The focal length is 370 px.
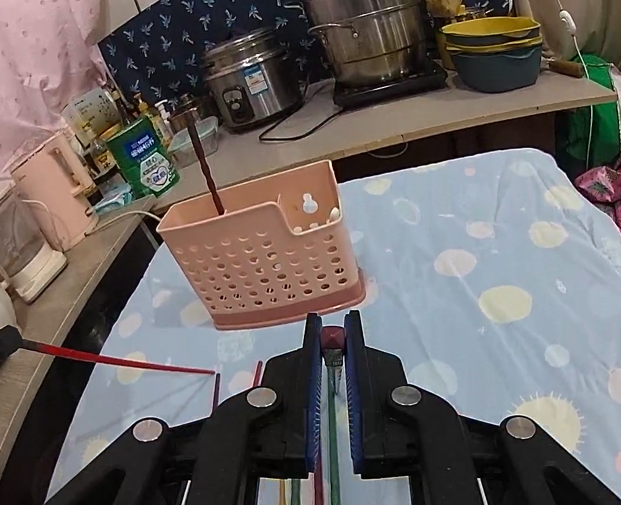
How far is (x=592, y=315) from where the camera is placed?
10.54 inches

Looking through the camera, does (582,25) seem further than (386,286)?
Yes

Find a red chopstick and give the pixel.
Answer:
[118, 361]

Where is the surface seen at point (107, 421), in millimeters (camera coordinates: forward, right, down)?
(366, -249, 207)

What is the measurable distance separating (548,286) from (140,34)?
1.394 metres

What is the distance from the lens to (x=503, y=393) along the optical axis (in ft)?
0.840

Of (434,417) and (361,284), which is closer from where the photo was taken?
(434,417)

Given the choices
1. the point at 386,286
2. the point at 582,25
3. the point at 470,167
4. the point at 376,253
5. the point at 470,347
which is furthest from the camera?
the point at 582,25

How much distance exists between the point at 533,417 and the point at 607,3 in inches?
48.97

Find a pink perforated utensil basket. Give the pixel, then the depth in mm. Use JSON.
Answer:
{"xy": [266, 245], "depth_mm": 353}

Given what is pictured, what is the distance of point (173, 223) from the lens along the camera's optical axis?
1.271ft

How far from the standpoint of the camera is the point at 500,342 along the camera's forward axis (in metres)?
0.293

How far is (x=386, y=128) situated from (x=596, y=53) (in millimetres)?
914

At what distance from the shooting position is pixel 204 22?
1032 millimetres

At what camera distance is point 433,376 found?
29.5cm

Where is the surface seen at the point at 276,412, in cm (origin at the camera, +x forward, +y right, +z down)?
(7.6, -0.8, 3.5)

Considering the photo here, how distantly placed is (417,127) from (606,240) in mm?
418

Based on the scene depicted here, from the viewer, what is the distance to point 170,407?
1.183ft

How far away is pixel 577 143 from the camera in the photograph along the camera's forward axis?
710 mm
